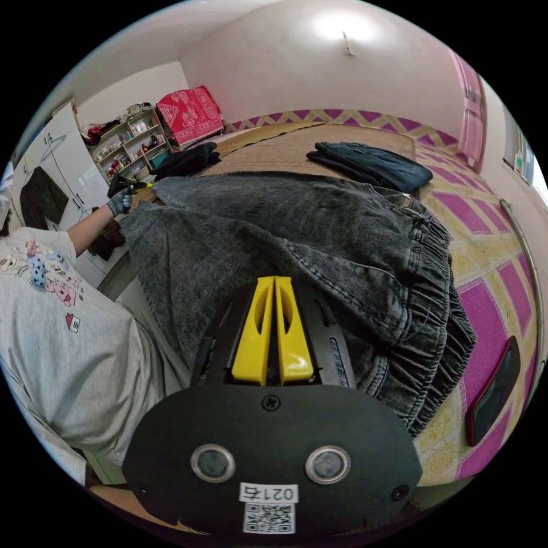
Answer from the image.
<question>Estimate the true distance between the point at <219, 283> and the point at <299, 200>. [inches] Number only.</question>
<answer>9.0</answer>
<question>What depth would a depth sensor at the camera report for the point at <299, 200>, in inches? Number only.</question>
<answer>12.3</answer>
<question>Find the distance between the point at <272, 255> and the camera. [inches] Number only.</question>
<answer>9.0</answer>
